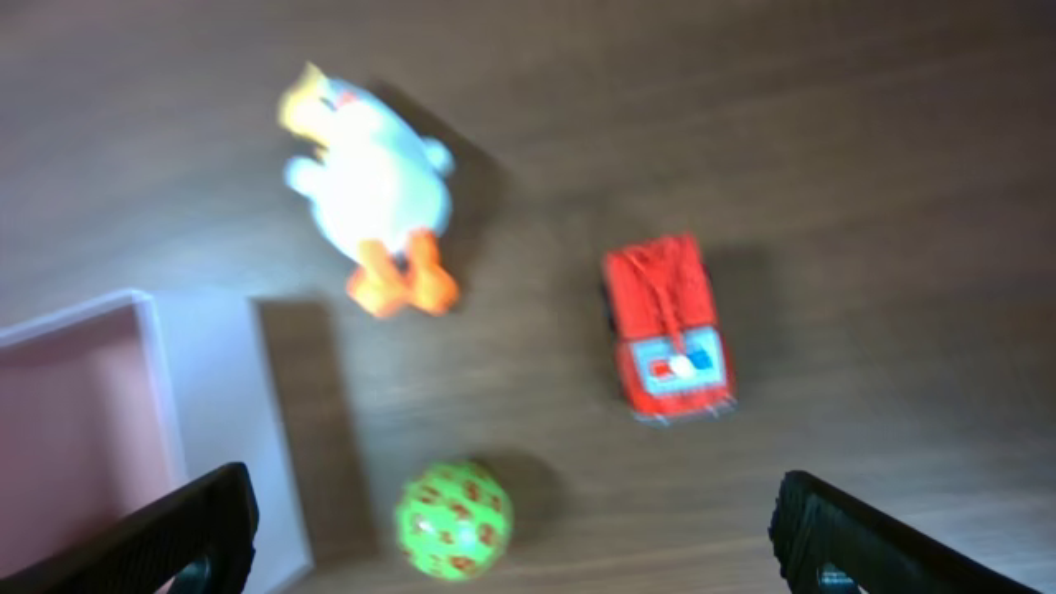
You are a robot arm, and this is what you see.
[request] If the robot clears objects from right to left in the image, which does it pick first, the duck or the red toy?
[reply] the red toy
[request] Knock the red toy into the duck: which way does the duck go on camera, right or left?
[reply] left
[request] Which of the red toy or the duck leaves more empty space between itself and the bottom of the image?
[reply] the duck
